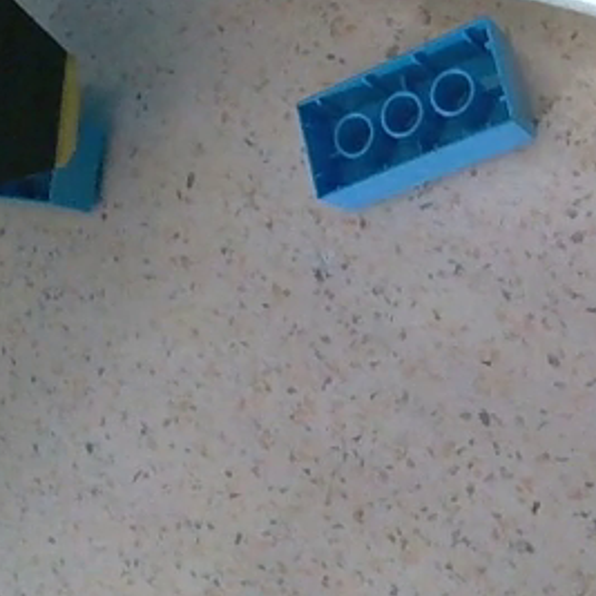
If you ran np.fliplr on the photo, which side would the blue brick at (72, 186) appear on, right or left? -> Right.
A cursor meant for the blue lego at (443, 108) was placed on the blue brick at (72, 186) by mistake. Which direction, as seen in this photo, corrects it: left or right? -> Right.
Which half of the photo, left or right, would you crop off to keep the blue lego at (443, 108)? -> Left.
